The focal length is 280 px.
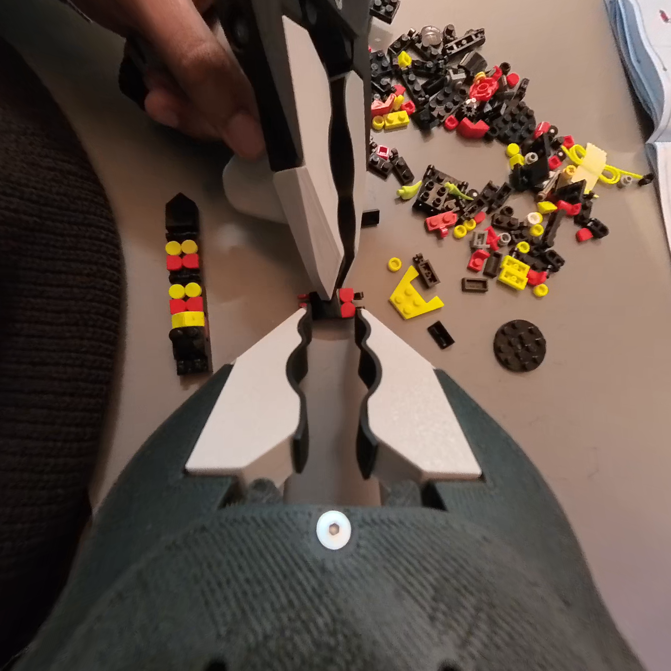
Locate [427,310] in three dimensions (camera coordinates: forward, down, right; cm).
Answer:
(16.9, -1.5, 5.5)

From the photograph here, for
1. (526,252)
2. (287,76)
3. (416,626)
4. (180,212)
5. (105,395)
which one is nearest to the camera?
(416,626)

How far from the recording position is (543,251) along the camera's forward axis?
0.181 metres

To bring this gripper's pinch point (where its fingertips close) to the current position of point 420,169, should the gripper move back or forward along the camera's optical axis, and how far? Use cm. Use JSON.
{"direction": "forward", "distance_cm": 3.2}

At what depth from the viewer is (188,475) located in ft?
0.205

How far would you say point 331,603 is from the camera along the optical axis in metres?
0.042

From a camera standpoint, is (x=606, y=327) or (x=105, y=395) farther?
(x=606, y=327)

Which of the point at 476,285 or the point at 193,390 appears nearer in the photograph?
the point at 193,390

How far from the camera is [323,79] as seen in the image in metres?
0.108

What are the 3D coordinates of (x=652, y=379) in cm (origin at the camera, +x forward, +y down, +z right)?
(18.0, 2.8, 20.3)

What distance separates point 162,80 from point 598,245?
0.881ft

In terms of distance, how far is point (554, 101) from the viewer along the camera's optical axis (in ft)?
0.660

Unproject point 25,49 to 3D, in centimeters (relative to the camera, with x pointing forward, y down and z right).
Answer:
(16.7, -17.0, -18.4)

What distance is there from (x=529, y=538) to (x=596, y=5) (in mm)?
372

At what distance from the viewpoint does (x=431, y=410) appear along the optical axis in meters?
0.078

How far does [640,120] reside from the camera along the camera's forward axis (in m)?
0.206

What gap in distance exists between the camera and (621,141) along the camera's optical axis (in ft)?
0.663

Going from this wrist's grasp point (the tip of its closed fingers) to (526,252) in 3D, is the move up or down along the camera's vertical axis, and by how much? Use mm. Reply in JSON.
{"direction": "up", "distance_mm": 39}

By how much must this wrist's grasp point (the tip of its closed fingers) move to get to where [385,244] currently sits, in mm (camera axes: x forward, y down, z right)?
(22, -42, 31)

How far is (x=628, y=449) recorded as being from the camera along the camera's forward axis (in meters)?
0.172

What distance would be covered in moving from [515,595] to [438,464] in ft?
0.080

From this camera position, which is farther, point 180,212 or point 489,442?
point 180,212

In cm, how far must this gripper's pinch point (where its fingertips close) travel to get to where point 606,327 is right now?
17.8

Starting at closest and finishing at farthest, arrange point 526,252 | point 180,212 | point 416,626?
point 416,626 < point 180,212 < point 526,252

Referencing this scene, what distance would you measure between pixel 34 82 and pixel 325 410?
0.790 ft

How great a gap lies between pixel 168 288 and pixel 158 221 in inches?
1.59

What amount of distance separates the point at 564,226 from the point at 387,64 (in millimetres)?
160
